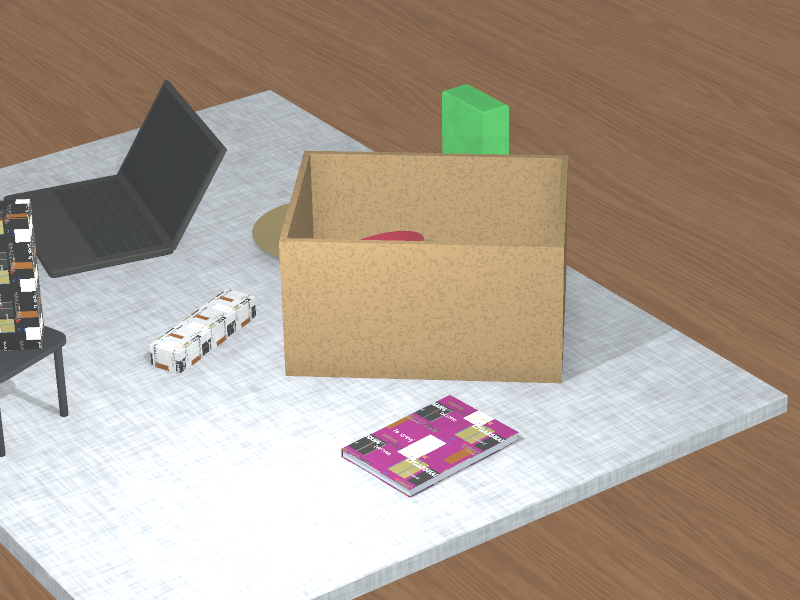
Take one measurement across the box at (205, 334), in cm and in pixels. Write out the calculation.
True size ≈ 6.1 cm
Edge pixels: (191, 315), (215, 347)
Size in pixels = √((215 − 191)² + (347 − 315)²) = 40 px
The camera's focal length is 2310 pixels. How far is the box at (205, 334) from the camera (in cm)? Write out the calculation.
Distance = focal length × true size ÷ size in pixels = 2310 × 6.1 ÷ 40 = 352.3 cm
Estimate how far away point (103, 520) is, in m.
3.036
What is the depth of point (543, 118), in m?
6.155
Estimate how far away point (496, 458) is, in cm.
314.9
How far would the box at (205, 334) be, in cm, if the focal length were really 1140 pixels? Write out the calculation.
Distance = focal length × true size ÷ size in pixels = 1140 × 6.1 ÷ 40 = 173.8 cm
